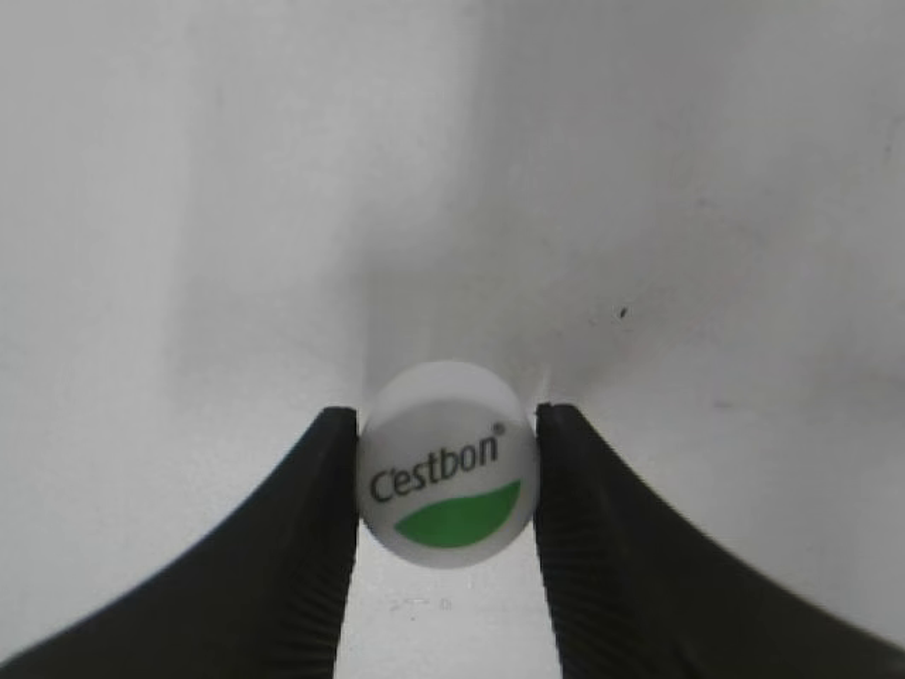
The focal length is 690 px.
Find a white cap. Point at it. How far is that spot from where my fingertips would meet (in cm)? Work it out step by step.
Where the fingertips would meet: at (448, 459), depth ~ 12.1 cm
White cap: at (447, 474), depth ~ 10.2 cm
Ahead = object depth - fingertip depth = 10.2 - 12.1 = -1.9 cm
Right of the fingertips ~ 0.0 cm
Down from the fingertips ~ -0.2 cm
Total distance = sqrt(ahead**2 + right**2 + down**2) = sqrt((-1.9)**2 + 0.0**2 + (-0.2)**2) = 1.9 cm
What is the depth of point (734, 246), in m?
0.118
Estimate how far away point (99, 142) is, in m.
0.123
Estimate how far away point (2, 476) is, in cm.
14.0
